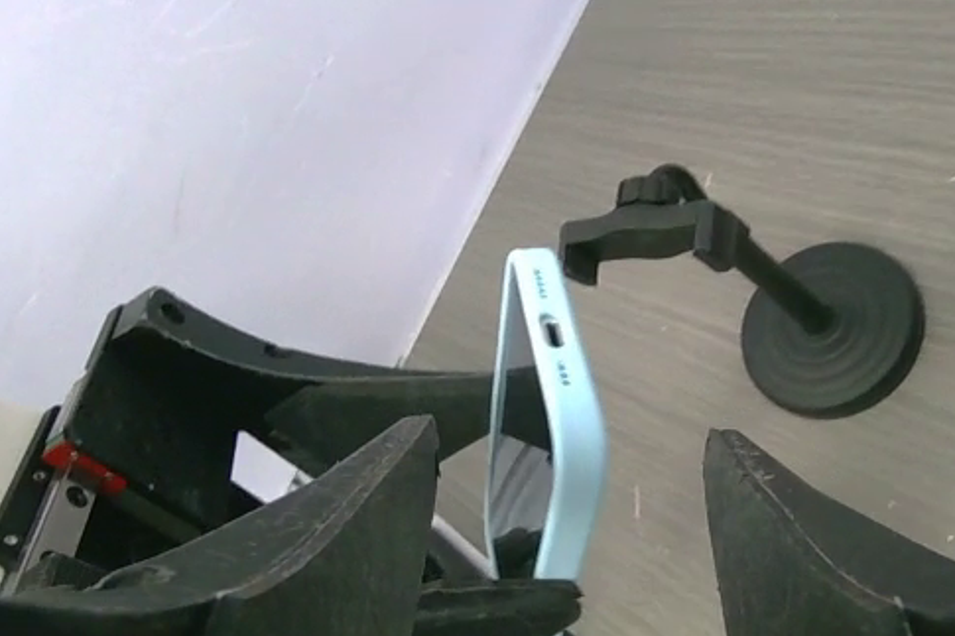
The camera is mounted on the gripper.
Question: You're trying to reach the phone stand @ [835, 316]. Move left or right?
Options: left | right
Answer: right

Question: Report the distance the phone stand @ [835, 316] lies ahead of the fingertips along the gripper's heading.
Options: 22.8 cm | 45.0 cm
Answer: 22.8 cm

